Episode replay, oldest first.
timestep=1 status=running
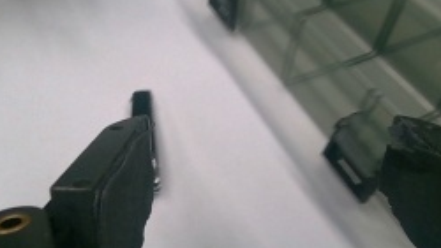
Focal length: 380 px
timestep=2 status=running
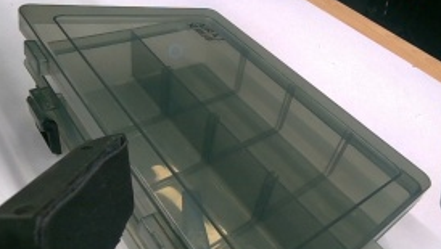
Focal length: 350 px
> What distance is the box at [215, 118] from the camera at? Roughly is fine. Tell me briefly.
Somewhere near 19cm.
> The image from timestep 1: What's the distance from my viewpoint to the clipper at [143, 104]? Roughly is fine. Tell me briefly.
I'd say 18cm.
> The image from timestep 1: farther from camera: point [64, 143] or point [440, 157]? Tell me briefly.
Point [64, 143] is further.
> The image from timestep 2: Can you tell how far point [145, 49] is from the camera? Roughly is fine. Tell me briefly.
I'd estimate 24cm.
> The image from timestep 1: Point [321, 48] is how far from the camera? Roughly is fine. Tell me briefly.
The depth is 15cm.
